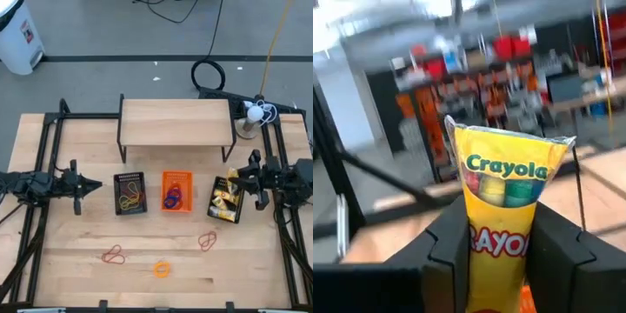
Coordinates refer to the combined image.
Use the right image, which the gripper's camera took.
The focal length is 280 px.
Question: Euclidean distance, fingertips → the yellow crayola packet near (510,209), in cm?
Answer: About 2.7 cm.

